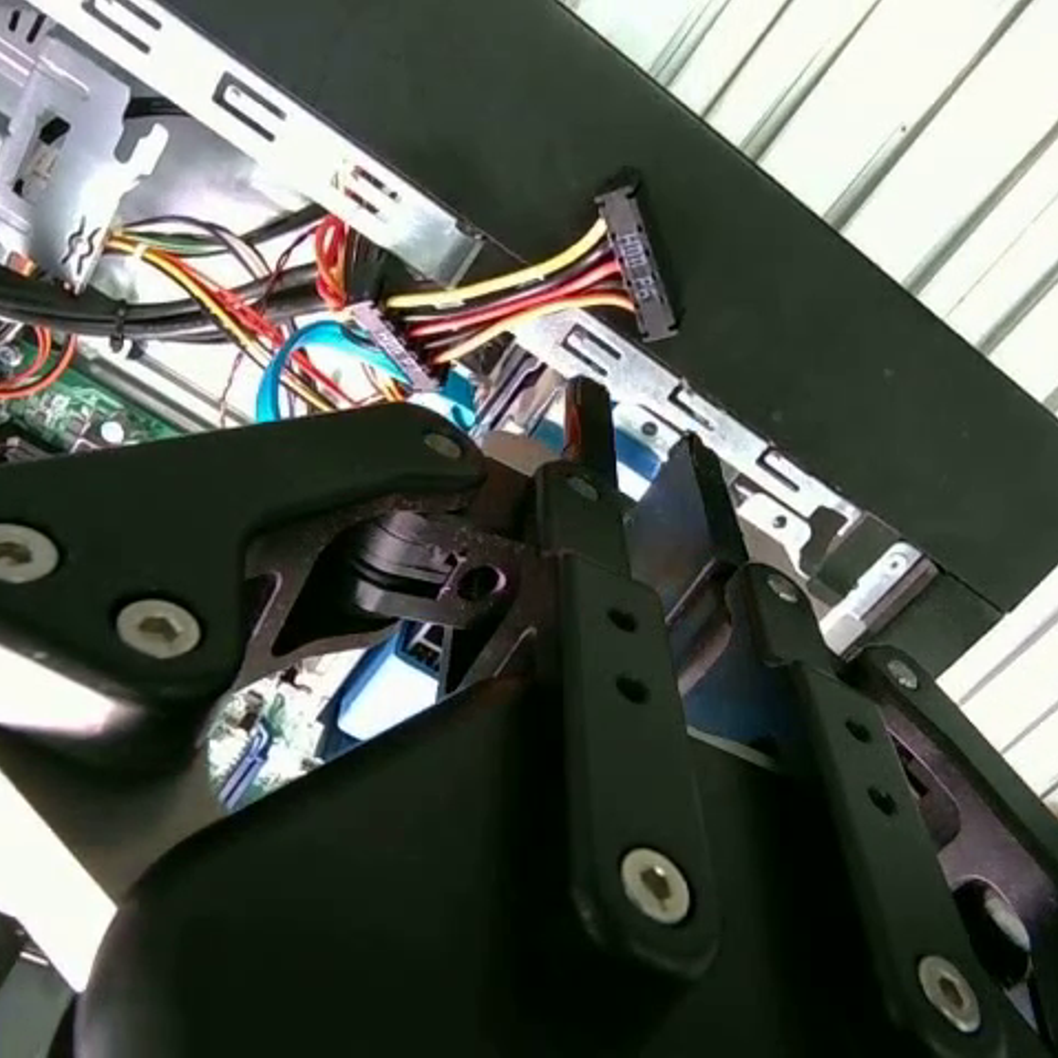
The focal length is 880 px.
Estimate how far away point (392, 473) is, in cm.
10.3
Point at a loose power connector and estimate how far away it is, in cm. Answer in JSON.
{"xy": [637, 250], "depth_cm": 13.2}
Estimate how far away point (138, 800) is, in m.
0.067
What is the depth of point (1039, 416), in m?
0.162
